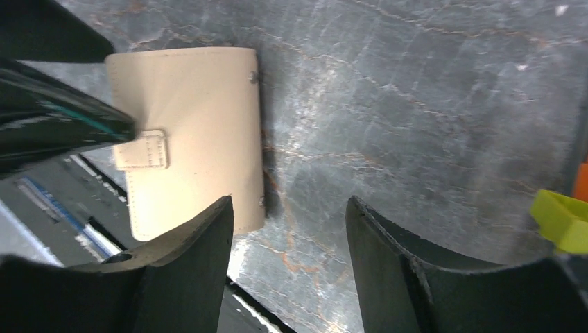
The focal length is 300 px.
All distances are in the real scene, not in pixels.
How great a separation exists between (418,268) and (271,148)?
0.130 m

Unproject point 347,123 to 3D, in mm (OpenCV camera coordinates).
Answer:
(30, -24, 162)

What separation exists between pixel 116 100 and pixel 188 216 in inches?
2.91

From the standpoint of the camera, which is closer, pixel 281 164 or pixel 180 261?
pixel 180 261

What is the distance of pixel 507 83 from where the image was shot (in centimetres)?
13.1

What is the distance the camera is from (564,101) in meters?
0.124

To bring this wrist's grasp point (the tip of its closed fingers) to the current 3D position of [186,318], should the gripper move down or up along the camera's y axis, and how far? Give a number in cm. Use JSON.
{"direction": "down", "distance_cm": 2.5}

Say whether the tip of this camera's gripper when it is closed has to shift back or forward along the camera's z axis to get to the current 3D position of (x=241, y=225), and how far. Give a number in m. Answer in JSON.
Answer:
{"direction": "forward", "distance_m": 0.025}

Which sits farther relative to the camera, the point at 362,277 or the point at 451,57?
the point at 451,57

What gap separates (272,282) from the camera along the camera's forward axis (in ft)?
0.654

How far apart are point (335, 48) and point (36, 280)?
6.05 inches

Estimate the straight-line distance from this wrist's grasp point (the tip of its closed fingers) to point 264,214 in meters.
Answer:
0.042

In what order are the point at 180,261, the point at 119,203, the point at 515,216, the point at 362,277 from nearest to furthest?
the point at 180,261
the point at 362,277
the point at 515,216
the point at 119,203

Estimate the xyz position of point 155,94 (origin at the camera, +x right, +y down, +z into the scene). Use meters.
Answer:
(-0.073, -0.039, 0.158)

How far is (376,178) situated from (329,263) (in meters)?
0.059

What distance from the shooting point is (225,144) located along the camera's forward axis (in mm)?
166

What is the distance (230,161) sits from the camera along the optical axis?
6.60 inches

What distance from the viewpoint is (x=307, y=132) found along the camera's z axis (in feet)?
0.566

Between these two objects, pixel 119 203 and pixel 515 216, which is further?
pixel 119 203

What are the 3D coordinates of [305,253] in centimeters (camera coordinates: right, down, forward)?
(0.8, 5.3, 18.5)

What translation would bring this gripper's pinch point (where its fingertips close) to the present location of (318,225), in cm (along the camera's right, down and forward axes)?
(1.7, 1.8, 2.9)

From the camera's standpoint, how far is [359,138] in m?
0.161

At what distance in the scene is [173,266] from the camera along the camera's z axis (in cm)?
7.3

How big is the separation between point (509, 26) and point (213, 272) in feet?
0.518

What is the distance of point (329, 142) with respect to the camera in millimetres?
168

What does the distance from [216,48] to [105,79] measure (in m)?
0.133

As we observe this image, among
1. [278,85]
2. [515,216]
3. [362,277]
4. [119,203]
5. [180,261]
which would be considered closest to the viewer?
[180,261]
